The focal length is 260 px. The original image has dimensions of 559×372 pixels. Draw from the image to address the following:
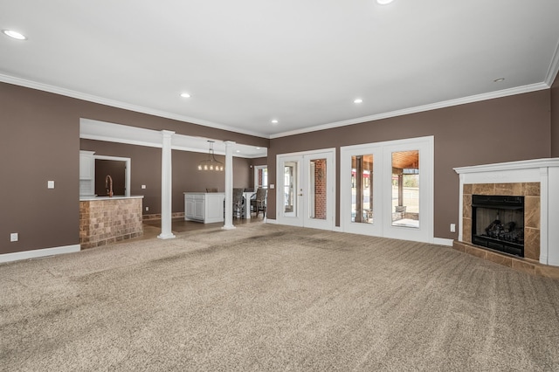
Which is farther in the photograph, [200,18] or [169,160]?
[169,160]

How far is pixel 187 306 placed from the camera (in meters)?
2.40

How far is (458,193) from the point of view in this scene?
192 inches

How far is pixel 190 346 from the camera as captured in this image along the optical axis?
5.85 feet

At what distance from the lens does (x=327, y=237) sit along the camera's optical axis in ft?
19.3

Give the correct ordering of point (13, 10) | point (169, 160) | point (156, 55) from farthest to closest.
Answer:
point (169, 160) > point (156, 55) > point (13, 10)

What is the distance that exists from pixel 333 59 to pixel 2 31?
12.1 feet

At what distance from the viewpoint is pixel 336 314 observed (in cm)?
223

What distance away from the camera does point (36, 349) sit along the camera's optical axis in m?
1.76

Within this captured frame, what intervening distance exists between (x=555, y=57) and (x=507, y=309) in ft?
10.5

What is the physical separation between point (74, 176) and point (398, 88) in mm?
5700

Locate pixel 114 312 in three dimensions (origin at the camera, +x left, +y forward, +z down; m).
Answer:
(1.43, 2.29, 1.09)

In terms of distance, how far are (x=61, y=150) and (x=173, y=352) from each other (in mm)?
4349

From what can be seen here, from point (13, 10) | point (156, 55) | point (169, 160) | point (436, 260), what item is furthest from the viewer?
point (169, 160)

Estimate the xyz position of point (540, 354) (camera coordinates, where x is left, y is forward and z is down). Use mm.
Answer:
(-1687, 1712, 1088)

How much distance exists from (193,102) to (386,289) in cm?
456

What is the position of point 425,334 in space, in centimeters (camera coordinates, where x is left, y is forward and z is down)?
(-107, 194, 108)

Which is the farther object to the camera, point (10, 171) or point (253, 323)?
point (10, 171)

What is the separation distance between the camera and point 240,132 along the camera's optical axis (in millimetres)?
7492

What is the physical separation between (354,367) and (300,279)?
1.54 meters

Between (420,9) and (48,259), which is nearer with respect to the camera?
(420,9)

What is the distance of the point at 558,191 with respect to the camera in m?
3.26

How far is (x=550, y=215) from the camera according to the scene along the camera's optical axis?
331cm
